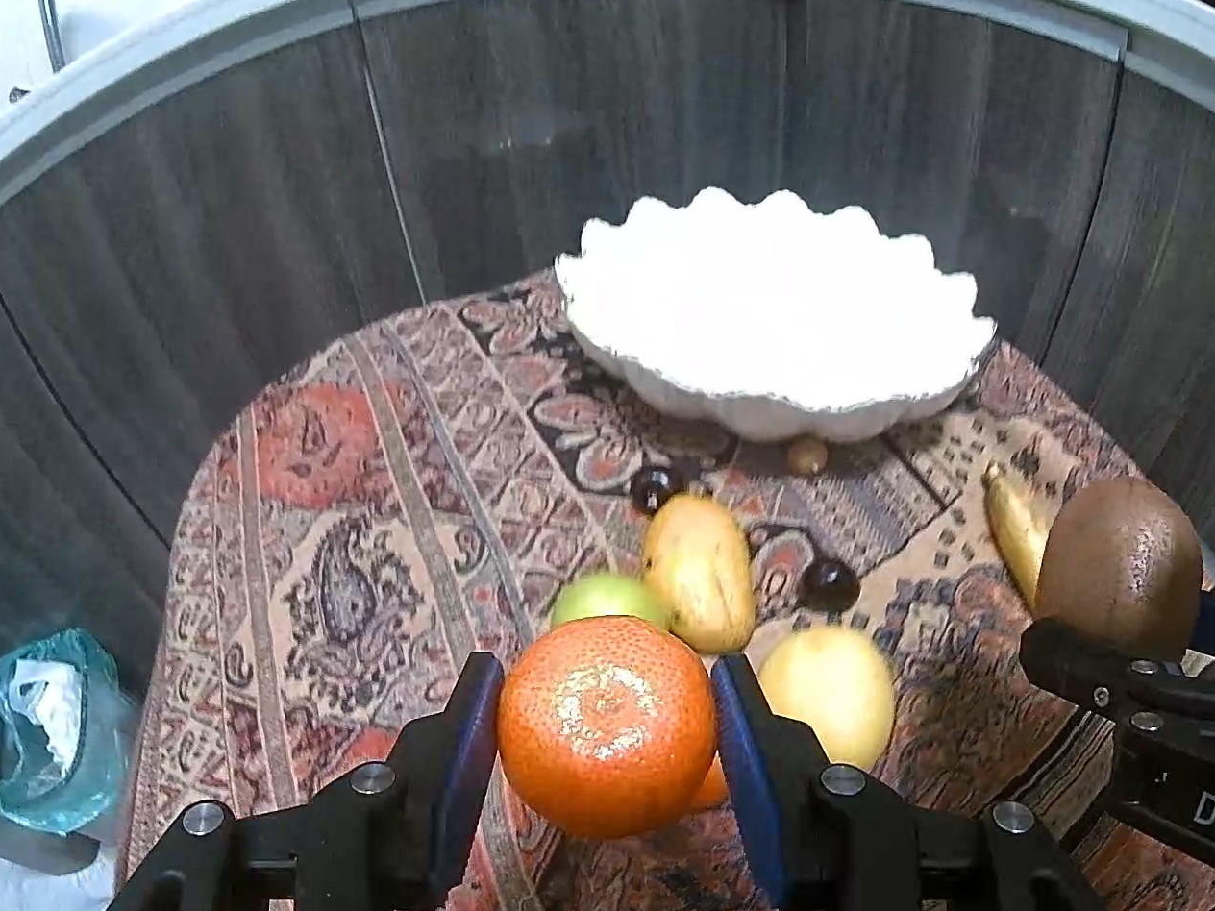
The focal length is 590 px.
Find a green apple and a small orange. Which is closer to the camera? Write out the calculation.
Green apple: at (600, 592), depth ≈ 23.0 cm
Small orange: at (605, 717), depth ≈ 9.8 cm
Compare the depths: 9.8 < 23.0
Answer: small orange
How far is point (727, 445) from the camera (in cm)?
33.7
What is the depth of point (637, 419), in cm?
35.5
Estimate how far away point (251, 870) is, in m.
0.058
